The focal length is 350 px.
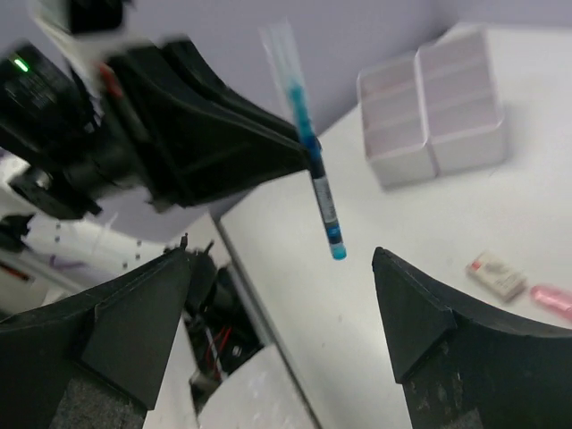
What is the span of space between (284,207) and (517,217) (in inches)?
15.37

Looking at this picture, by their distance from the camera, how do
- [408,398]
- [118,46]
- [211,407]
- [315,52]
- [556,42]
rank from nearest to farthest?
1. [408,398]
2. [118,46]
3. [211,407]
4. [556,42]
5. [315,52]

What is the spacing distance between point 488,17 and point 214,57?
56.3 centimetres

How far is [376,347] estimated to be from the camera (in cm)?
42.1

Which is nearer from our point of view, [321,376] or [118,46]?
[118,46]

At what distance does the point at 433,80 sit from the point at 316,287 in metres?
0.354

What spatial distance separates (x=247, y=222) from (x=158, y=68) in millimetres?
526

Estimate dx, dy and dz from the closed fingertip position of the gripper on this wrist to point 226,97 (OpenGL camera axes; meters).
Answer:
(-0.036, 0.090, -0.068)

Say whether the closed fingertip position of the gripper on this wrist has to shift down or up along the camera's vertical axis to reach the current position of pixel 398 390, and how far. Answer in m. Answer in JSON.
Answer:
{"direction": "down", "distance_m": 0.175}

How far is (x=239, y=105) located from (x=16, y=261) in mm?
565

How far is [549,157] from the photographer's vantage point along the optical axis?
1.525ft

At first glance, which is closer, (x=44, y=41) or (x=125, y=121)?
(x=125, y=121)

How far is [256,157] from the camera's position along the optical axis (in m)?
0.206

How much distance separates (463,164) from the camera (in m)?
0.509

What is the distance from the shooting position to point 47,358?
0.065 meters

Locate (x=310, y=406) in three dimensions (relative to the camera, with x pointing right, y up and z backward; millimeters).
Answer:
(20, -234, -419)

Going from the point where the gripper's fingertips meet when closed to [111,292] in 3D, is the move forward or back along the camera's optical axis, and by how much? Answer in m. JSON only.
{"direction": "back", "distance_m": 0.055}

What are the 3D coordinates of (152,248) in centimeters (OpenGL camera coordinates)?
(-19.9, -5.2, -49.3)

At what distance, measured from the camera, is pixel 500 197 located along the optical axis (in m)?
0.464

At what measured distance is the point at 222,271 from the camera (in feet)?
2.105

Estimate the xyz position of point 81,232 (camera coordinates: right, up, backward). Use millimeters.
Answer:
(-292, -29, -479)

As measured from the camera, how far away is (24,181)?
283 millimetres

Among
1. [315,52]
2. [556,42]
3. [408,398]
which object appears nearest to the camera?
[408,398]

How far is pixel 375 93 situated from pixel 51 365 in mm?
600

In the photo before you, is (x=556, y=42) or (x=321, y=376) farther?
(x=556, y=42)

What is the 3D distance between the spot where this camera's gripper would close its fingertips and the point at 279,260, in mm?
457

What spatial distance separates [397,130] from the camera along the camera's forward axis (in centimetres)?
53.6
